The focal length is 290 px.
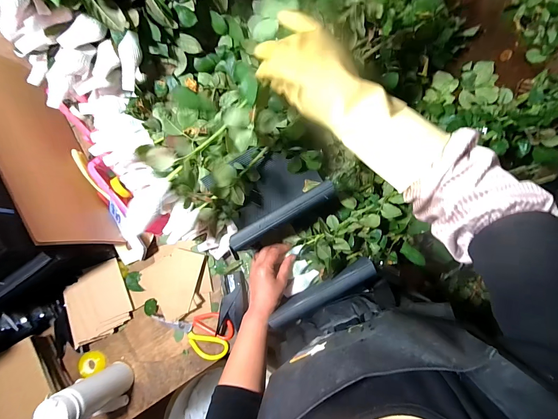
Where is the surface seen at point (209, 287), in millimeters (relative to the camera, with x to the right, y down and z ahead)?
(-169, 194, 714)

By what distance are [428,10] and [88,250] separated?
87.6 cm

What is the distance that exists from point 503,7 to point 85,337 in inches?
51.01

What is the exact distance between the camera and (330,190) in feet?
1.68

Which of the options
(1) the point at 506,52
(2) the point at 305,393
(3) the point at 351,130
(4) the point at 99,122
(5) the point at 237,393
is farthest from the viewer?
(1) the point at 506,52

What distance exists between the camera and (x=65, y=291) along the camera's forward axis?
73.6cm

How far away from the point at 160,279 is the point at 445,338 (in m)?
0.65

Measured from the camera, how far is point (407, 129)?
335mm

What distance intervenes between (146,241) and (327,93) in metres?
0.58

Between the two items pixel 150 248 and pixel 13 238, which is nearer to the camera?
pixel 13 238

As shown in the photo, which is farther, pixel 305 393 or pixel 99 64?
pixel 99 64

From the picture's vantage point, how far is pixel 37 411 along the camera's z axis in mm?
547

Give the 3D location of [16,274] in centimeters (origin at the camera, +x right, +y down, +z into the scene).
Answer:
(-51.1, 12.8, 59.0)

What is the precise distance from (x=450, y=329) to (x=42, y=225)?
2.296 feet

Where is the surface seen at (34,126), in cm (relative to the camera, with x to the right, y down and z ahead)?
(-56.5, -19.0, 71.3)

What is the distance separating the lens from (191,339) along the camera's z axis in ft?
2.29

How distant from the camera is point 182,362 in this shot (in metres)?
0.70

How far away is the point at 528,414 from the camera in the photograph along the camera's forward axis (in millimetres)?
167

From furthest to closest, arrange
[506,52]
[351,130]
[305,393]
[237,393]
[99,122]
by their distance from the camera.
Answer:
[506,52] > [99,122] > [237,393] > [351,130] > [305,393]

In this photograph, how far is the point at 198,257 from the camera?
2.289 feet

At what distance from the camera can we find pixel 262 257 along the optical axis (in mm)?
571

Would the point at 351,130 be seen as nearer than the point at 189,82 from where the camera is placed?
Yes

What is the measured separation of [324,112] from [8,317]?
82.6 centimetres
